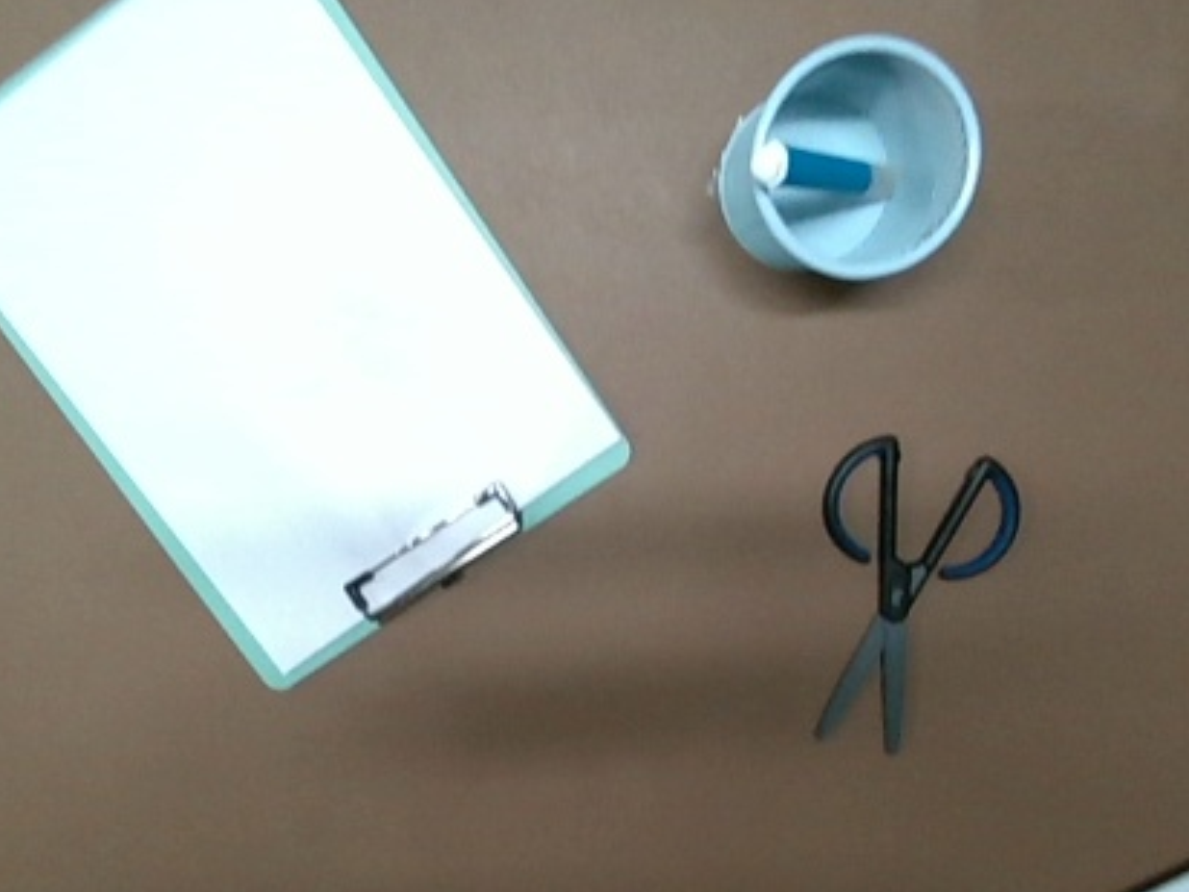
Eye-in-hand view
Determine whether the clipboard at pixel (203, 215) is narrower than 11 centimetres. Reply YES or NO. NO
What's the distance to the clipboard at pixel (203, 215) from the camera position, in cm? 52.8
